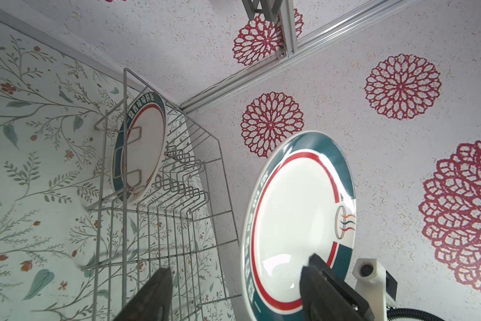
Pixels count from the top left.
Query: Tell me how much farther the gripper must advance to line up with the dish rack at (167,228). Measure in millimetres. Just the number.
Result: 296
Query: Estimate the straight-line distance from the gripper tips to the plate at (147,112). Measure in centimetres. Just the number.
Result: 34.2
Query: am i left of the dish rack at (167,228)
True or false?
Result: false
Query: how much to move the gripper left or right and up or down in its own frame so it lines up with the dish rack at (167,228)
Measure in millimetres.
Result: left by 153, then down by 250
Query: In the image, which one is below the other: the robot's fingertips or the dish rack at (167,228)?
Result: the robot's fingertips
